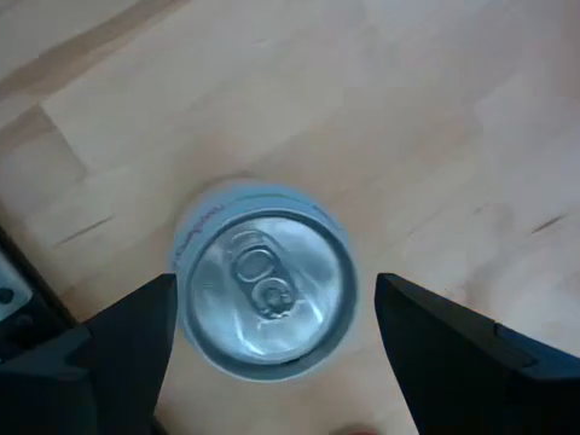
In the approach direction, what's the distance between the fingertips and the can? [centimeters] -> 4.4 cm.
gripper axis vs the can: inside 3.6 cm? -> Yes.
